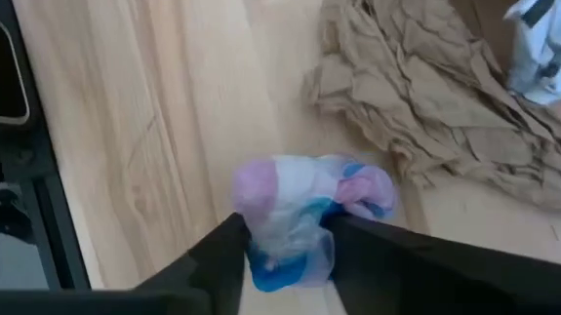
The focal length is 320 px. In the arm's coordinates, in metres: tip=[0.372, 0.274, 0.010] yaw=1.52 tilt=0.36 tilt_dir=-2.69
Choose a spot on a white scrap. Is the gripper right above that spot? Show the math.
White scrap: at (540, 35)
Going straight down, the gripper lands at: (283, 222)
Offset right in the picture ≈ 0.071 m
Offset up in the picture ≈ 0.057 m
Picture right, in the arm's axes = (cos(yaw), sin(yaw)) = (cos(1.52), sin(1.52)) = (0.051, 0.999)
Picture up, in the arm's axes = (-sin(yaw), cos(yaw)) = (-0.999, 0.051)
Move = offset right * picture right + offset up * picture up = 0.071 * (0.051, 0.999) + 0.057 * (-0.999, 0.051) = (-0.053, 0.074) m
Target = tip + move = (0.372, 0.274) + (-0.053, 0.074) = (0.319, 0.348) m
Length of the move = sqrt((-0.053)^2 + 0.074^2) = 0.091 m
Lined up (within 0.02 m)? 0.091 >= 0.02, so no
